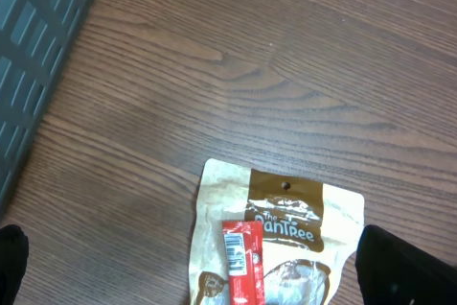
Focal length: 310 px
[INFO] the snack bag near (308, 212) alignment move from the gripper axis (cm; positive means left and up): (-11, -11)
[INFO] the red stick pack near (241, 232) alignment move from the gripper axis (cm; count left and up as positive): (-5, -12)
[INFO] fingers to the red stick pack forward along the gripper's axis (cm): 13
